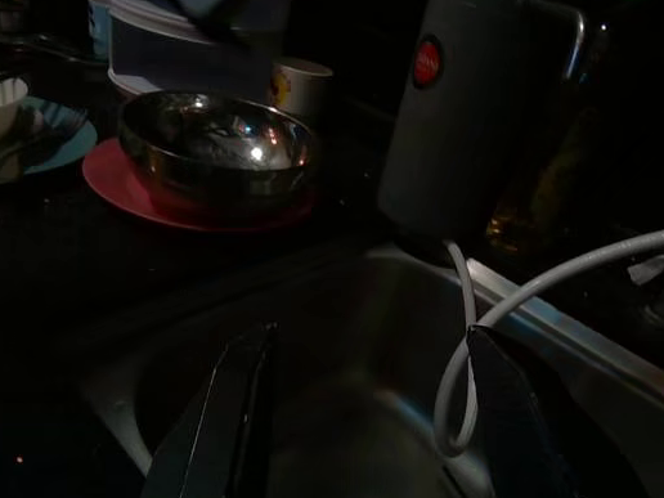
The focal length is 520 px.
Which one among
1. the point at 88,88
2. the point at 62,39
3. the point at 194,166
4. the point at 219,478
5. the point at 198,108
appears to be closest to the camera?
the point at 219,478

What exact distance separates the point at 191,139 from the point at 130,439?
28.3 centimetres

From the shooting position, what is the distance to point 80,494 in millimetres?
230

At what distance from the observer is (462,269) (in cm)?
51.5

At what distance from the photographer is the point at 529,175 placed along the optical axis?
1.617ft

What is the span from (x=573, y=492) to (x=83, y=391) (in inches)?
10.97

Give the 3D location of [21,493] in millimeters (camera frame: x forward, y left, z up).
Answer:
(225, 136, -107)

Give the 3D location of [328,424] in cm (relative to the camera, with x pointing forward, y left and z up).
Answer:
(55.2, 0.4, -18.7)

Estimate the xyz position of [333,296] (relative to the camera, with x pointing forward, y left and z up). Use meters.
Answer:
(0.515, -0.002, -0.047)

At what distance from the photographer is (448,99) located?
0.464 metres

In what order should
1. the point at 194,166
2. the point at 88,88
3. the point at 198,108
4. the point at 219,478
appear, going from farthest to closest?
the point at 88,88
the point at 198,108
the point at 194,166
the point at 219,478

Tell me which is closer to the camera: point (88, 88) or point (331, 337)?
point (331, 337)

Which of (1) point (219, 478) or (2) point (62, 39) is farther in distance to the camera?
(2) point (62, 39)

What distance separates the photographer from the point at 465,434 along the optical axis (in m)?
0.449

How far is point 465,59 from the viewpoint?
17.52 inches

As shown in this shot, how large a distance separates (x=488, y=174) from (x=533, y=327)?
150 millimetres

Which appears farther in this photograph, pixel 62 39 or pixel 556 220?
pixel 62 39

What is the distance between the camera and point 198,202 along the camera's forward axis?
1.347 ft

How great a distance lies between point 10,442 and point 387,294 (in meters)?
0.364

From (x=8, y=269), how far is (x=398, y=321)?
1.159ft

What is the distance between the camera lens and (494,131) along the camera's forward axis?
1.546ft

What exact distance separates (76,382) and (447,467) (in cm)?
39.4

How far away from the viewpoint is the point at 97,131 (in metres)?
0.575
